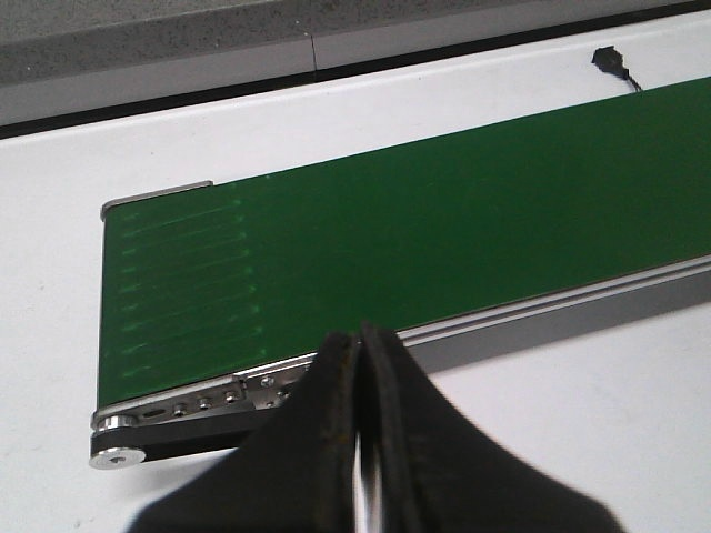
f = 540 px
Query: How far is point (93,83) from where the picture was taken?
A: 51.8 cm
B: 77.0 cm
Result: A
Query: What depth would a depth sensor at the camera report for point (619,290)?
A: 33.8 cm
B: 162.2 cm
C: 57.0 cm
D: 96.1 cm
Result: A
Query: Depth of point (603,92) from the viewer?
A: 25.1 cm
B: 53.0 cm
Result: B
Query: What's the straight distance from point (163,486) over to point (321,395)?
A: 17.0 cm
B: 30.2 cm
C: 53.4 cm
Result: B
